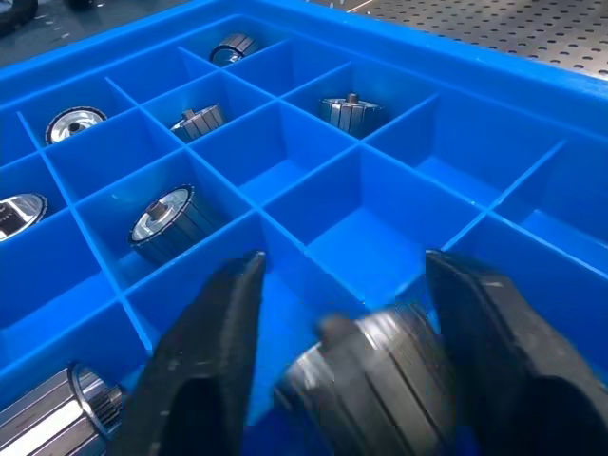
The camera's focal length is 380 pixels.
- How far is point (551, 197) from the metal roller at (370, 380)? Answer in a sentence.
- The distance is about 5.1 inches.
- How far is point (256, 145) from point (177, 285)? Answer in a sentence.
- The distance is about 3.9 inches.
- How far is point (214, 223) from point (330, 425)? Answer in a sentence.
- The distance is about 4.6 inches.
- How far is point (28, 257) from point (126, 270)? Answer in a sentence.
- The distance is about 1.5 inches.
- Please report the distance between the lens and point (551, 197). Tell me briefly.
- Estimated at 6.1 inches.
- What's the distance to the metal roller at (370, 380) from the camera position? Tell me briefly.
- Roughly 2.9 inches from the viewpoint.
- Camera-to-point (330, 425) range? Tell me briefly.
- Around 2.9 inches.
